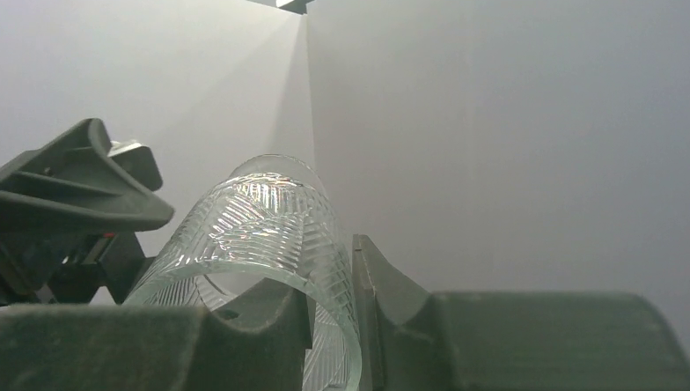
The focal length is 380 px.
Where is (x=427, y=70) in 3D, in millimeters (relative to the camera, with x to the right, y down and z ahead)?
(152, -230, 705)

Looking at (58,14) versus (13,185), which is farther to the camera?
(58,14)

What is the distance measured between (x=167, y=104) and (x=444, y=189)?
1.698ft

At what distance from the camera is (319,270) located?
0.100m

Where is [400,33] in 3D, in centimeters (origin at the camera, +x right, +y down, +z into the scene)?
(10.7, -31.1, 73.2)

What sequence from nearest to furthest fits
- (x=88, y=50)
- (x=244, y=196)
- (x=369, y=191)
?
(x=244, y=196) → (x=88, y=50) → (x=369, y=191)

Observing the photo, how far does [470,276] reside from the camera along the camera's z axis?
698mm

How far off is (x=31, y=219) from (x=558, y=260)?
64.6cm

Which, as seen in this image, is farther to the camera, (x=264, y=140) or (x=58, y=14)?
(x=264, y=140)

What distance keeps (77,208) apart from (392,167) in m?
0.651

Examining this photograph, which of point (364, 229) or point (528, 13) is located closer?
point (528, 13)

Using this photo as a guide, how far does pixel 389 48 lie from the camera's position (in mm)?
752

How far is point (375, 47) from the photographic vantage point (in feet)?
2.540

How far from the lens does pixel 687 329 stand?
505 millimetres

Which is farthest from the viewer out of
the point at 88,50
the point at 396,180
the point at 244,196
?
the point at 396,180

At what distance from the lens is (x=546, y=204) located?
0.599m

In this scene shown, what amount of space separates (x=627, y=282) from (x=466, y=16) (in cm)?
48.1

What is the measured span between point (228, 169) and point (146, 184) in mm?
436

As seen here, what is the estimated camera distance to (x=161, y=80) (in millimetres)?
648

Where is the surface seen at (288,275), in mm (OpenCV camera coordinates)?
(-14, 20, 96)

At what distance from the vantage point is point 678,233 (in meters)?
0.497

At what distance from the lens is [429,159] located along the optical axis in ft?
2.378

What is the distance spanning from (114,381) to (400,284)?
71 mm
